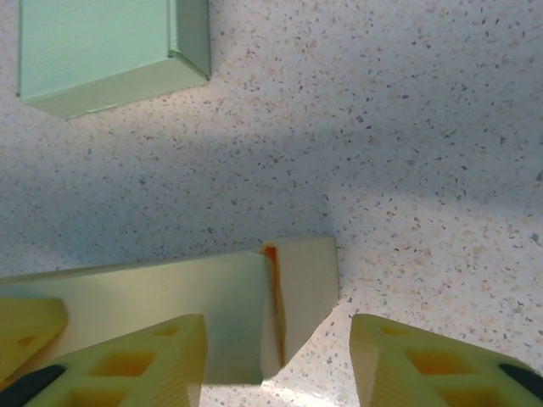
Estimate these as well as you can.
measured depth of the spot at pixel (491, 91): 17.8 cm.
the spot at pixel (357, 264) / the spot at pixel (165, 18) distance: 19.3 cm.
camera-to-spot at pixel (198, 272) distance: 11.5 cm.
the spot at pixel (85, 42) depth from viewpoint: 23.1 cm.
